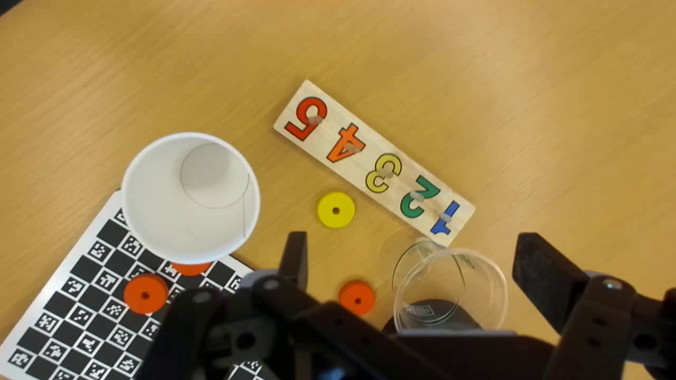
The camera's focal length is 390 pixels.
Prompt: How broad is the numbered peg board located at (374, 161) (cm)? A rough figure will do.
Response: 5 cm, roughly.

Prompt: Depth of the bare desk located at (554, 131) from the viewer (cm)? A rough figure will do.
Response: About 41 cm from the camera.

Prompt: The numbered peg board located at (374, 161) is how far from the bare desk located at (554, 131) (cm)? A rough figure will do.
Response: About 20 cm.

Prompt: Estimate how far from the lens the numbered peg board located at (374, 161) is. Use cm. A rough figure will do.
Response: Close to 37 cm.

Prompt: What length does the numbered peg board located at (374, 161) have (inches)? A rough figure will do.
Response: close to 8 in

